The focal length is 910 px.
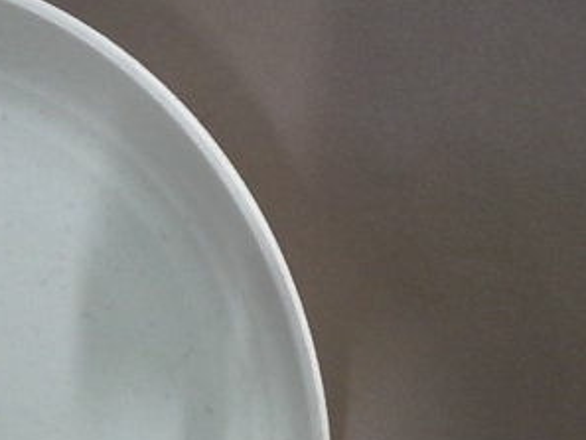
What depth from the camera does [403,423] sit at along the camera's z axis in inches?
7.76

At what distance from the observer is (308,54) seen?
0.20 metres

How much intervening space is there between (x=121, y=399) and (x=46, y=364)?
1.8cm

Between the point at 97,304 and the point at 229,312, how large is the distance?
3.1cm

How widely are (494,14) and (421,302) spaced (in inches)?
2.47

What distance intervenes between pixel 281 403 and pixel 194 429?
2.4cm

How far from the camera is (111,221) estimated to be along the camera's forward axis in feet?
0.66

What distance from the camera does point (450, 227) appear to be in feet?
0.63

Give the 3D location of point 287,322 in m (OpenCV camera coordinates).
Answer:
(-0.001, 0.020, 0.180)

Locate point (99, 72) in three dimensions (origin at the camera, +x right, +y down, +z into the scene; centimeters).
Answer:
(-3.9, -3.0, 18.6)

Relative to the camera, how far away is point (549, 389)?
0.626 feet

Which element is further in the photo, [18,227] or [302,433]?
[18,227]

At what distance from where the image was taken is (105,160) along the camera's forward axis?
19.7 cm

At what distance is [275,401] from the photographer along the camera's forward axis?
18.8cm

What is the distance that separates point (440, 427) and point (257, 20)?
3.75 inches

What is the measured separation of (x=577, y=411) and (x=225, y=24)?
110 mm

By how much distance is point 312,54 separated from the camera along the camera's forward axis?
7.69 inches

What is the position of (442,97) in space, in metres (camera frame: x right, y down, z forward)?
(0.032, -0.026, 0.191)

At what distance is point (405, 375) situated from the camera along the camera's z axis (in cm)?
19.7
